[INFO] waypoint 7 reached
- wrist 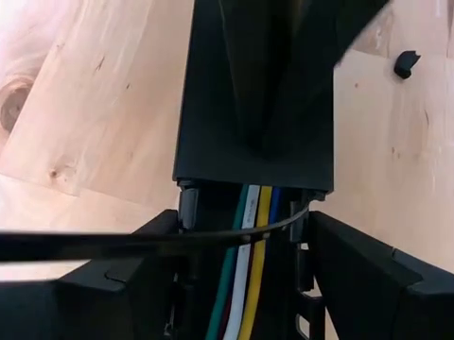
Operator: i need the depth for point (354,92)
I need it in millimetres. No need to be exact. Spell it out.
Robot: One hundred fifty-six millimetres.
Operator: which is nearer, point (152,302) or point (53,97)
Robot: Point (152,302).
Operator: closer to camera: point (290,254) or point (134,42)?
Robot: Point (290,254).
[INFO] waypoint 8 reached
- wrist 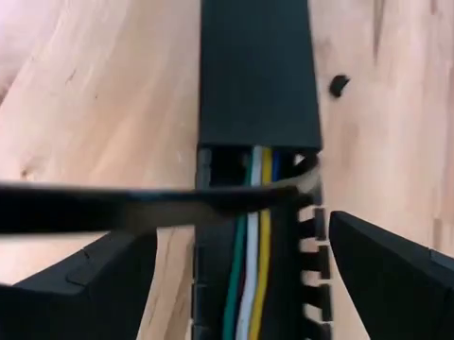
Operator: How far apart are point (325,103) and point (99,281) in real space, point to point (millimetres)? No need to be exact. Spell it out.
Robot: One hundred sixty-two millimetres.
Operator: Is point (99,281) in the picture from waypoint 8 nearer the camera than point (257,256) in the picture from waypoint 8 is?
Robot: Yes.
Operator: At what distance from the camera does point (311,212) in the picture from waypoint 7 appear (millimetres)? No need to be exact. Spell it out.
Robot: One hundred three millimetres.
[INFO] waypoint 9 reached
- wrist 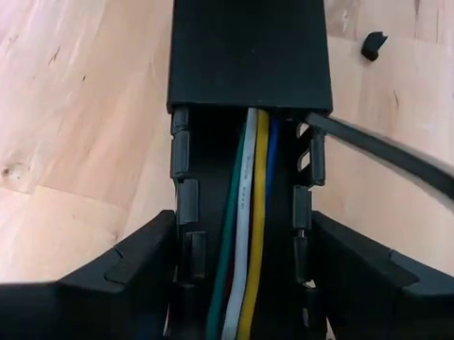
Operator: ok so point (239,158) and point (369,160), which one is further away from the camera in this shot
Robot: Point (369,160).
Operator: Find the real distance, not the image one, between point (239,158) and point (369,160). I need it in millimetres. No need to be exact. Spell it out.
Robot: Seventy-seven millimetres.
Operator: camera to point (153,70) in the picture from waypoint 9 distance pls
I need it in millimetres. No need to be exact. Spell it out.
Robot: One hundred forty-eight millimetres.
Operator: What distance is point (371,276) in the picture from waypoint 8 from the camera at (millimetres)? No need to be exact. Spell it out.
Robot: Eighty-two millimetres.
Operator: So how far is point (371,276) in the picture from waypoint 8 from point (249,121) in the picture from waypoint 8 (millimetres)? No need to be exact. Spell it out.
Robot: Sixty-eight millimetres.
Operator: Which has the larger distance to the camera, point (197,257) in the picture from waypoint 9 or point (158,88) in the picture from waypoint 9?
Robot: Point (158,88) in the picture from waypoint 9.
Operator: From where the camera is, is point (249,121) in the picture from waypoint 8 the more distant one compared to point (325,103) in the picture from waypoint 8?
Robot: No.
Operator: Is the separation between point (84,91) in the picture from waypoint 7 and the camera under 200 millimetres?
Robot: Yes.
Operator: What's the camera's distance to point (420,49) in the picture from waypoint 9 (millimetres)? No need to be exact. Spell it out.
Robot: One hundred fifty-seven millimetres.
